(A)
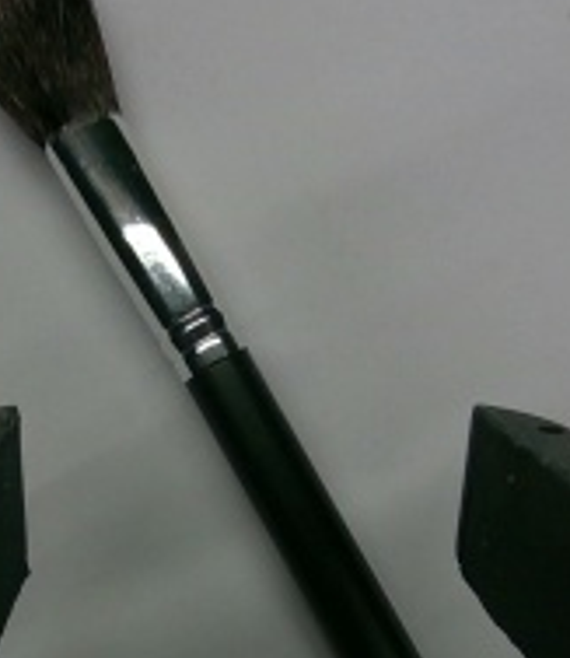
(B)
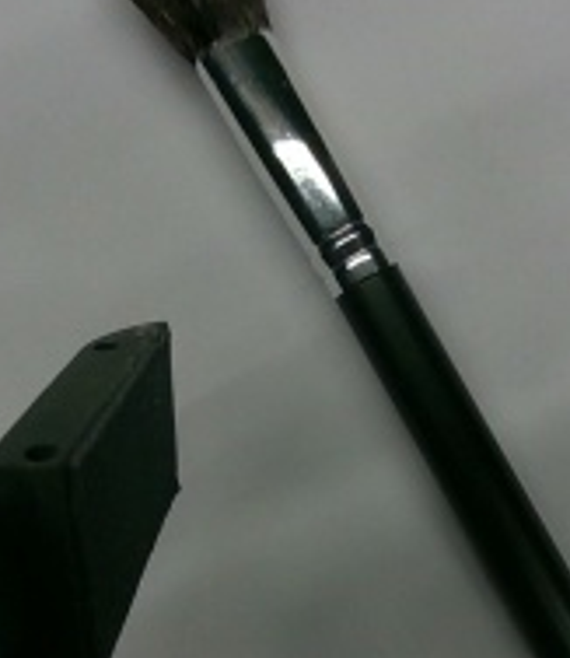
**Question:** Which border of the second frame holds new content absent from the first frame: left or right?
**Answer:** Left.

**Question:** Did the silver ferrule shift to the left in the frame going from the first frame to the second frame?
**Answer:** No.

